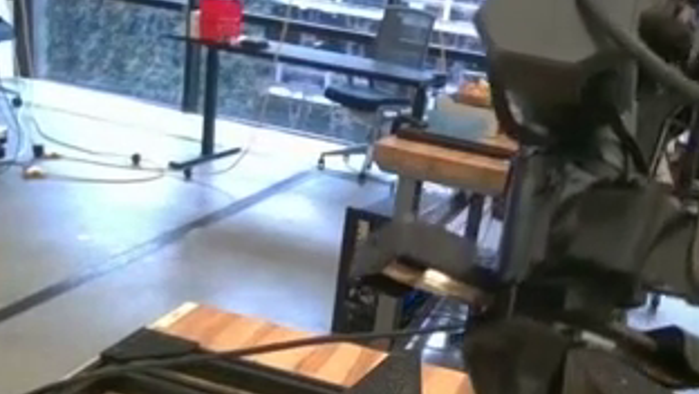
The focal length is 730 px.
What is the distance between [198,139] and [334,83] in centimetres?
103.0

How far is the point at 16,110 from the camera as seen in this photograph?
4917 mm

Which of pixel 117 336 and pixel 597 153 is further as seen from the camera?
pixel 117 336

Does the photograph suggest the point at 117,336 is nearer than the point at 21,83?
Yes

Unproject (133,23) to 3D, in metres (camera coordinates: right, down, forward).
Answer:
(-1.441, -1.164, 5.235)

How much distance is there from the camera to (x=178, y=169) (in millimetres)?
4517

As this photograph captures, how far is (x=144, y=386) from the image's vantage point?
0.62 m

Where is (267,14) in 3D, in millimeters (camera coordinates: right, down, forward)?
(-506, -1167, 4890)

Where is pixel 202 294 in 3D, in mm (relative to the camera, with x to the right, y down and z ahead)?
(-556, 381, 2866)

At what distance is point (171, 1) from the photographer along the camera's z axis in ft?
16.75

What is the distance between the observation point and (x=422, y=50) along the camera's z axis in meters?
4.58

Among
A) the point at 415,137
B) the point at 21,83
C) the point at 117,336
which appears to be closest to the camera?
the point at 415,137

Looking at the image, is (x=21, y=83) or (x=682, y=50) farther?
(x=21, y=83)

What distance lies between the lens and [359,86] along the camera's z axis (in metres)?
4.74

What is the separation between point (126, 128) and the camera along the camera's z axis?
17.010 ft

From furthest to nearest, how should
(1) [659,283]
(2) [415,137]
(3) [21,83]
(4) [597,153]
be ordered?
1. (3) [21,83]
2. (2) [415,137]
3. (4) [597,153]
4. (1) [659,283]

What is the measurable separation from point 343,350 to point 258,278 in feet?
7.75

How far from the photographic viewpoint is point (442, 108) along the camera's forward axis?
6.831 feet

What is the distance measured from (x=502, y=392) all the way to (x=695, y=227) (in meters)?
0.11

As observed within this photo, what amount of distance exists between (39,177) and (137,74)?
4.675 feet

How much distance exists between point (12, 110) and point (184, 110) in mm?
1046

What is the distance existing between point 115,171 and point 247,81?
1177 millimetres

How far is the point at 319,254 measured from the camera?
3437 mm
